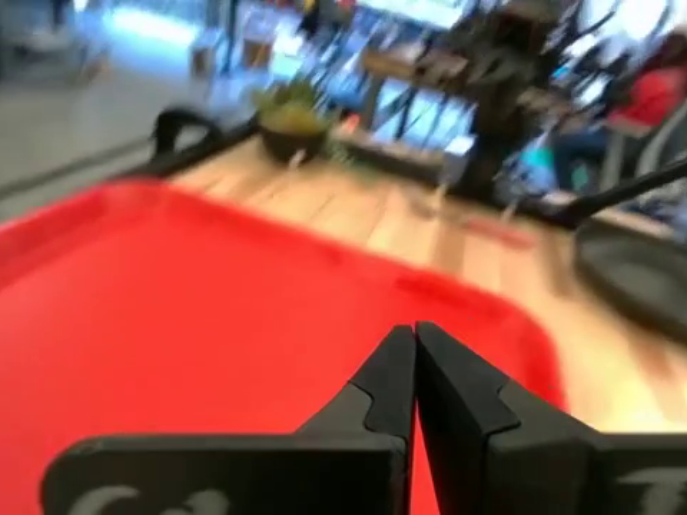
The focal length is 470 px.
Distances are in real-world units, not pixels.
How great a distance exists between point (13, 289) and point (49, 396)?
11.2 centimetres

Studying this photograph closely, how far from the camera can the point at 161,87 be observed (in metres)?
3.423

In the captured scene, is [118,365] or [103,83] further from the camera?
[103,83]

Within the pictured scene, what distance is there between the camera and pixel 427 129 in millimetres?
2661

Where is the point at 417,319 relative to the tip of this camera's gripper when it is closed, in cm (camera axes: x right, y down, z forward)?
(5.1, 3.6, 30.8)

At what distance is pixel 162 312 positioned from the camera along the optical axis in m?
0.354

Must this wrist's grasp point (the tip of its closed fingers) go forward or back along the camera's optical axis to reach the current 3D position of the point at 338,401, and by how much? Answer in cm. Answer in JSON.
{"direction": "back", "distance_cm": 4.0}

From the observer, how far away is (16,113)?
8.275 feet

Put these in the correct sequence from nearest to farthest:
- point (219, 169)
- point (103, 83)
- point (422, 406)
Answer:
point (422, 406), point (219, 169), point (103, 83)

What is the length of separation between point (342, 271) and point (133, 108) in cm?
297.7

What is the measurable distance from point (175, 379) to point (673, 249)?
68.4cm

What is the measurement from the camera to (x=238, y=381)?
314mm

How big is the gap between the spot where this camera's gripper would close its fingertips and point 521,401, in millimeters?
44

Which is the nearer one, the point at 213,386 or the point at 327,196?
the point at 213,386

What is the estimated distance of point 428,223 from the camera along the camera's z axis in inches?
23.81

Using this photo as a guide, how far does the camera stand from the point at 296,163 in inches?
26.13

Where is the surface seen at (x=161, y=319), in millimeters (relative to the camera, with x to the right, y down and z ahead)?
(-134, 46, 348)

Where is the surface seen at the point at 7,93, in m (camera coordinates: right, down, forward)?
(-1.896, -0.927, 2.718)

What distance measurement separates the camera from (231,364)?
324 millimetres

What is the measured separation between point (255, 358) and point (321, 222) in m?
0.238

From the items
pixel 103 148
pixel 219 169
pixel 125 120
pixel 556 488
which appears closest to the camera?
pixel 556 488

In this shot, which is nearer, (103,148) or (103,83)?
(103,148)

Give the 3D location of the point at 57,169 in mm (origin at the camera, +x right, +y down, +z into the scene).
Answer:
(-1263, -390, 2117)

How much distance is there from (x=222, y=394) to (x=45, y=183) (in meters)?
2.087

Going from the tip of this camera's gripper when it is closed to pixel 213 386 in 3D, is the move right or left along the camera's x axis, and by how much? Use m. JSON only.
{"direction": "left", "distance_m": 0.100}

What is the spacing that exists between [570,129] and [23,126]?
8.903 feet

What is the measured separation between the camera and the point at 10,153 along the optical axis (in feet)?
7.067
